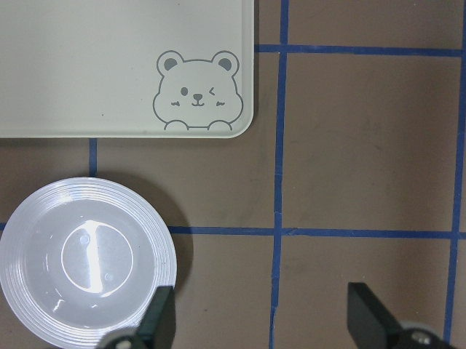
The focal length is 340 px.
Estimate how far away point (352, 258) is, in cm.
45.2
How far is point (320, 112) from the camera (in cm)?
43.7
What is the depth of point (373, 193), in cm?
44.5
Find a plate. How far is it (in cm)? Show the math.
Pixel: (88, 250)
Endpoints: (25, 324), (140, 196)
Size in pixels = √((140 - 25)² + (324 - 196)²) = 172 px
True size ≈ 22.2 cm
Depth = focal length × true size / size in pixels = 340 × 22.2 / 172 = 43.9 cm
